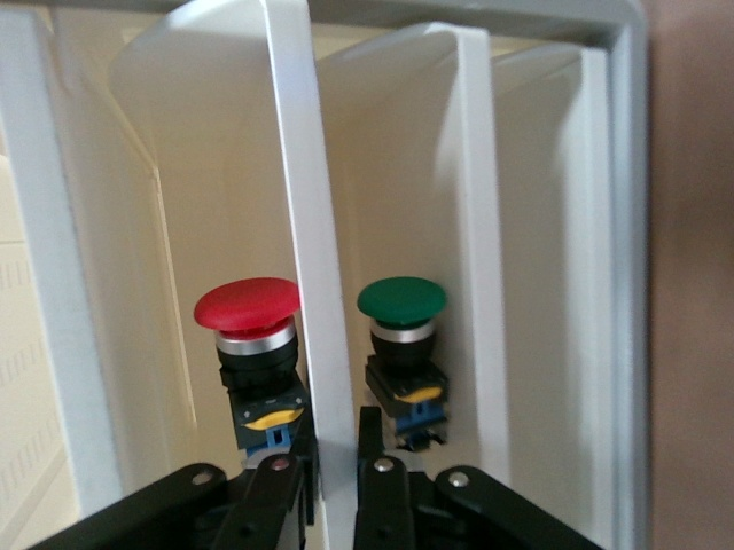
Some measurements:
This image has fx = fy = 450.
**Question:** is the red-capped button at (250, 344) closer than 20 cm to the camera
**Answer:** Yes

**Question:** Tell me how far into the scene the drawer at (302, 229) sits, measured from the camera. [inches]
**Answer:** 4.9 in

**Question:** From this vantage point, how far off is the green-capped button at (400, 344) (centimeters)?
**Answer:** 18.9 cm

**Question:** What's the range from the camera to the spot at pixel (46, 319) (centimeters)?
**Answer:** 11.9 cm

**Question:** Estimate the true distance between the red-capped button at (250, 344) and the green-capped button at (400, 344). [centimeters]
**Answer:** 6.3 cm

